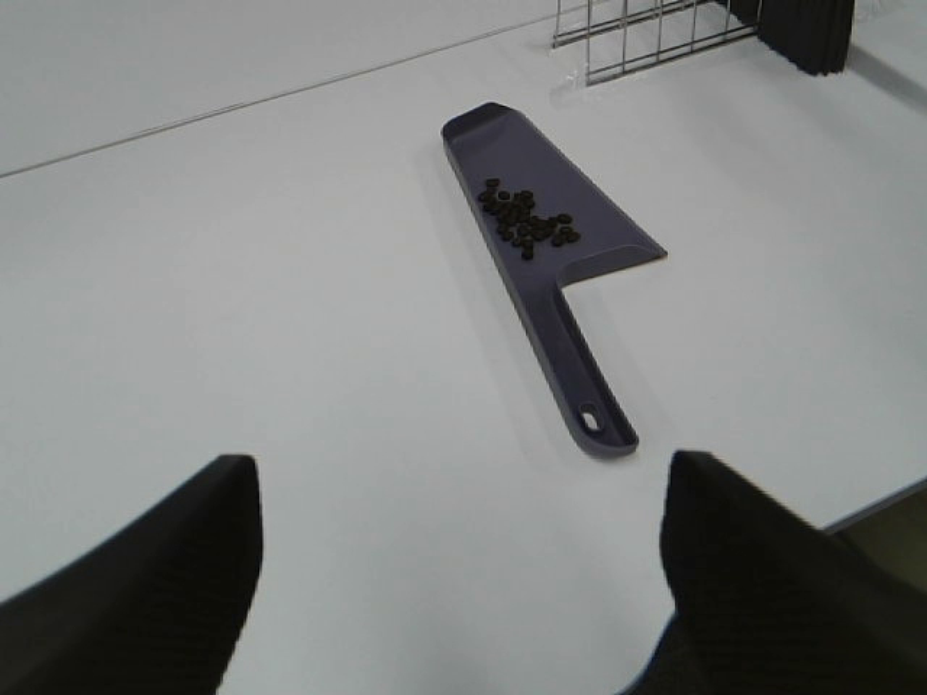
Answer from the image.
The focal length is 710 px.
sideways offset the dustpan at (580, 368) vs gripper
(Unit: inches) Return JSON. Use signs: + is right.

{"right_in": 3.1}

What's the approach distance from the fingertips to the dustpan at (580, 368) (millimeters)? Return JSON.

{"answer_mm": 305}

